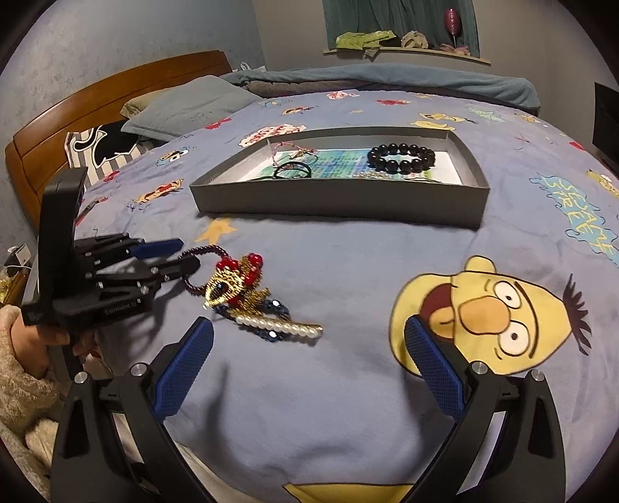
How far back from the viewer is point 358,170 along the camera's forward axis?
10.40 inches

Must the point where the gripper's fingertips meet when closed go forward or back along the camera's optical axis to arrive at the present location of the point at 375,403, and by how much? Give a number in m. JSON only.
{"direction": "back", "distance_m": 0.029}

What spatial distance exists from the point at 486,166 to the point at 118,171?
1.027 meters

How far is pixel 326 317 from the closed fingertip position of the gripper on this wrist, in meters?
0.016

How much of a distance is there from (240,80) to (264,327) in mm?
1568

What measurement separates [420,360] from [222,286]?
0.454 ft

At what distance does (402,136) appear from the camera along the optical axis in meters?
0.285

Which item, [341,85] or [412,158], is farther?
[341,85]

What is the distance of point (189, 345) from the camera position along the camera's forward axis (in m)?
0.083

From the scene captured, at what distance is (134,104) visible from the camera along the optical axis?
81.3 centimetres

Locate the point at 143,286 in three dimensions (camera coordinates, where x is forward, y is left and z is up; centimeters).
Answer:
(14.8, 12.3, -2.5)

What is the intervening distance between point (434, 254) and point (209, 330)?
143mm

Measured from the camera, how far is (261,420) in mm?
104

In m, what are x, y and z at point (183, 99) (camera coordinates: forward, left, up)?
(0.850, 0.585, 0.738)

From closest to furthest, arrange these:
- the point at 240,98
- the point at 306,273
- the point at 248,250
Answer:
the point at 306,273, the point at 248,250, the point at 240,98

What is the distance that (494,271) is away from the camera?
119 millimetres

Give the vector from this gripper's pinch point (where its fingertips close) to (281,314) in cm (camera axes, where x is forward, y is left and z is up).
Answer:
(2.1, 1.7, -0.3)

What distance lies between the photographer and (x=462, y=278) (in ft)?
0.411

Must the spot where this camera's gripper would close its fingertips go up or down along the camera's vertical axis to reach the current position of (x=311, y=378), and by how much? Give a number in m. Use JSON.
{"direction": "down", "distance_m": 0.033}

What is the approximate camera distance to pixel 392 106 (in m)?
0.589

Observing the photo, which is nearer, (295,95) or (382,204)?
(382,204)

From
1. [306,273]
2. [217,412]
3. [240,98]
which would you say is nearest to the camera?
[217,412]

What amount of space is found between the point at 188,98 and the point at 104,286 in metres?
1.140

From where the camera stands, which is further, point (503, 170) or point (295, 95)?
point (295, 95)

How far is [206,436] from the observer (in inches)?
3.83

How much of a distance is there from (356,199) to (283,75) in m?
1.341

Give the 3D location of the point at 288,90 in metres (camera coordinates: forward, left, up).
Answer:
(1.081, 0.100, 0.895)
